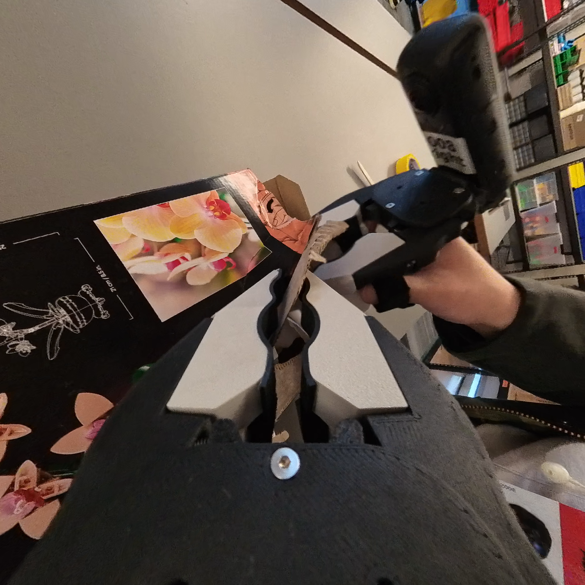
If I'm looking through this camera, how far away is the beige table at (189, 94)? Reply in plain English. The beige table at (189, 94) has a depth from the camera of 24.8 cm.
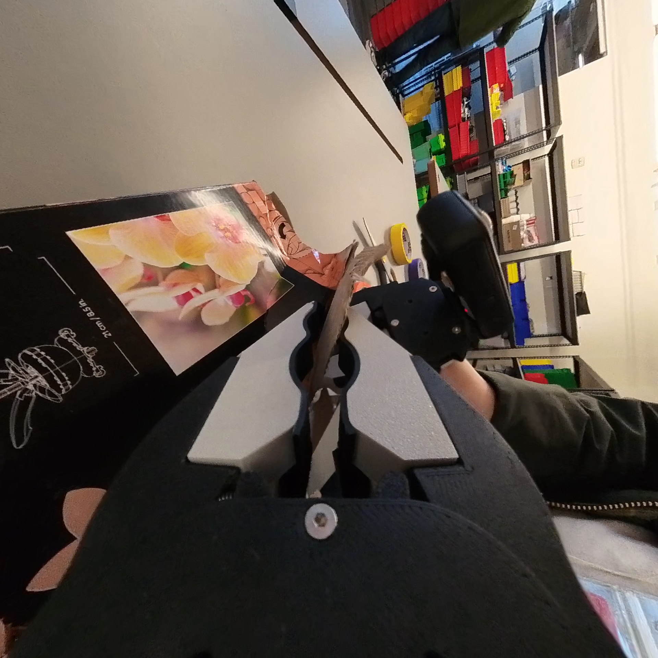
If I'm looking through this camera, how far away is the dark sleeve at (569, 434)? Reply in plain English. The dark sleeve at (569, 434) has a depth from the camera of 26.2 cm.
